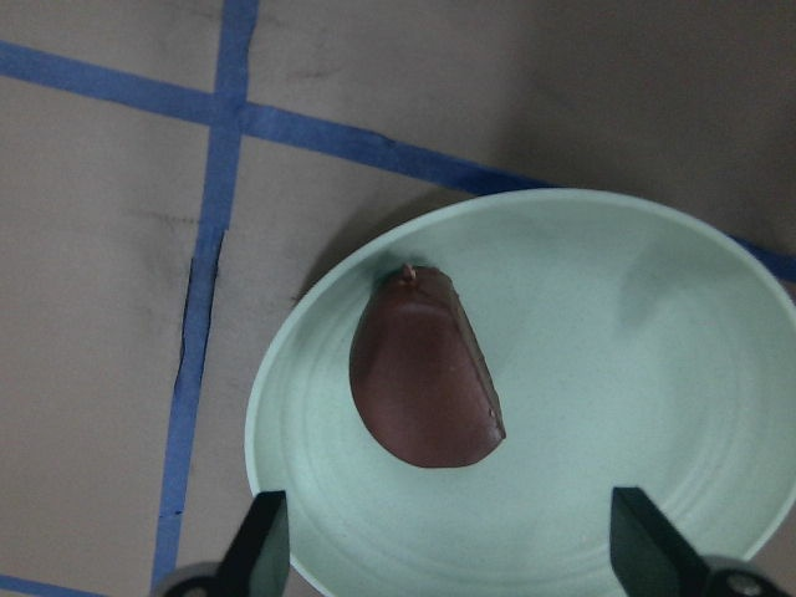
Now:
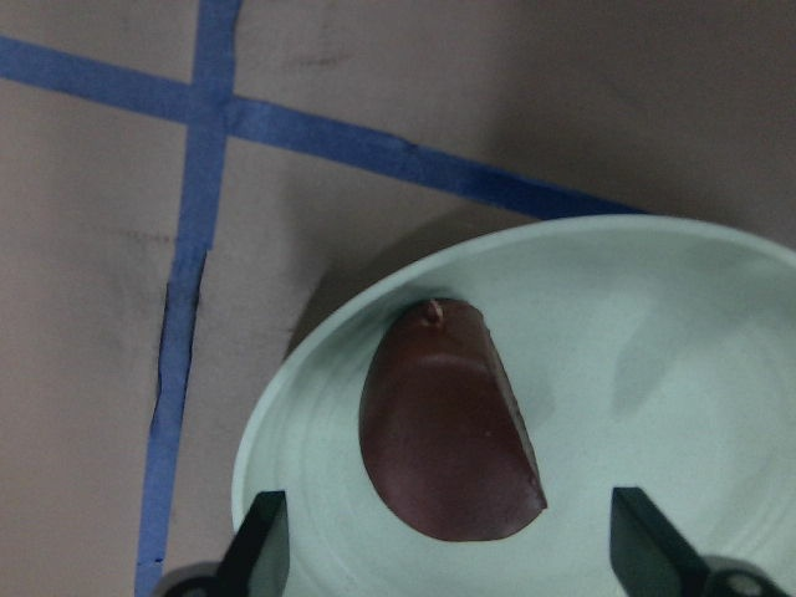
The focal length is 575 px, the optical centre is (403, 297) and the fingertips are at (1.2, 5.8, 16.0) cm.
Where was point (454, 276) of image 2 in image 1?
[427, 246]
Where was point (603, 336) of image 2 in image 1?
[554, 299]
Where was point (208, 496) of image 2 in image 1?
[223, 451]
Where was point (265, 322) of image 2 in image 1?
[272, 292]
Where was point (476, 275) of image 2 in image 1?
[445, 246]
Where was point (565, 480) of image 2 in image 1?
[525, 422]
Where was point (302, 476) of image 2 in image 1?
[304, 427]
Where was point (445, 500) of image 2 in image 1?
[422, 431]
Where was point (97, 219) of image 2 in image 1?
[135, 205]
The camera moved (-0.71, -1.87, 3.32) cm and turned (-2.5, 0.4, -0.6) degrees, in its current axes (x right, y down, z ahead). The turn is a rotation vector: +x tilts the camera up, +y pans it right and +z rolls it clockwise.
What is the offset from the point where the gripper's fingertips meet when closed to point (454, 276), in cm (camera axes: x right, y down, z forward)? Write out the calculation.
Match in image 1: (427, 246)
Lens distortion: small
Without the rotation = (427, 246) rotated by (2.5, -0.4, 0.6) degrees = (424, 221)
Disparity in y = 221 - 276 = -55 px
Pixels from centre = 221 - 297 = -76 px
Depth = (focal length · move down - pixels from centre · move ahead) / disparity = (575 · (-1.87) - (-76) · 3.32) / (-55) = (-1075.25 - (-252.32)) / (-55) = -822.93 / (-55) = 15.0 cm
Right of the camera = (x - centre x) · depth / focal length = (454 - 403) · 15.0 / 575 = 1.3 cm
Down from the camera = (y - centre y) · depth / focal length = (276 - 297) · 15.0 / 575 = -0.5 cm
From the fingertips = (right, down, depth) - fingertips = (1.3, -0.5, 15.0) - (1.2, 5.8, 16.0) = (0.1, -6.3, -1.0) cm
Between the fingers? no
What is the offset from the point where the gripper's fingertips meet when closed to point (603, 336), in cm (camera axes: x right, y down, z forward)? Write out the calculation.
Match in image 1: (554, 299)
Lens distortion: small
Without the rotation = (554, 299) rotated by (2.5, -0.4, 0.6) degrees = (550, 275)
Disparity in y = 275 - 336 = -61 px
Pixels from centre = 275 - 297 = -22 px
Depth = (focal length · move down - pixels from centre · move ahead) / disparity = (575 · (-1.87) - (-22) · 3.32) / (-61) = (-1075.25 - (-73.04)) / (-61) = -1002.21 / (-61) = 16.4 cm
Right of the camera = (x - centre x) · depth / focal length = (603 - 403) · 16.4 / 575 = 5.7 cm
Down from the camera = (y - centre y) · depth / focal length = (336 - 297) · 16.4 / 575 = 1.1 cm
From the fingertips = (right, down, depth) - fingertips = (5.7, 1.1, 16.4) - (1.2, 5.8, 16.0) = (4.5, -4.7, 0.4) cm
Between the fingers? no
